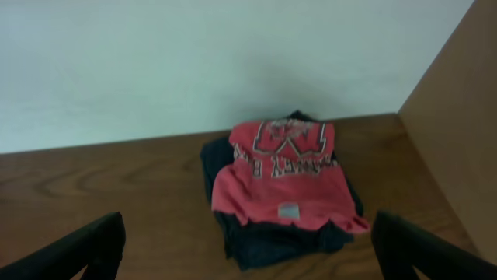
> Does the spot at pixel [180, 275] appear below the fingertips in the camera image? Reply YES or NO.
YES.
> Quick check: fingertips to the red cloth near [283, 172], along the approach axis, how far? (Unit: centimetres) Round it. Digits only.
31
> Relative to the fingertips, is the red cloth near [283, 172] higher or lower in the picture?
Higher.
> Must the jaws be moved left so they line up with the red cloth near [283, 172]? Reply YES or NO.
NO.
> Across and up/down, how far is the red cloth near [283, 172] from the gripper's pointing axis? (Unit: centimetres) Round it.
right: 6, down: 17
